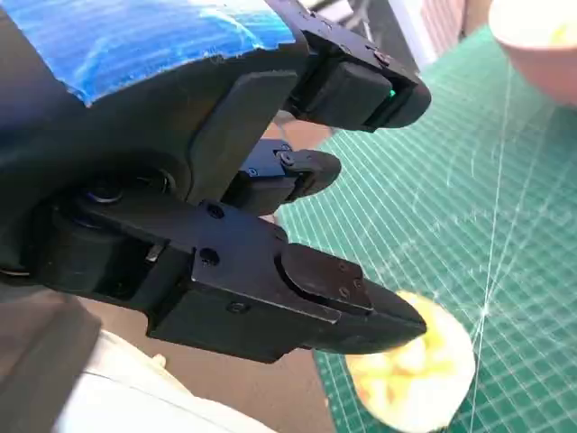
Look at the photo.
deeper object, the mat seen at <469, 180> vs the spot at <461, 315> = The mat seen at <469, 180>.
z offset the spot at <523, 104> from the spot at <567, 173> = 2.8 inches.
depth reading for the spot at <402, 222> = 12.7 inches.
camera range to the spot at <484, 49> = 16.8 inches.
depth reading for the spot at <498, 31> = 10.6 inches.
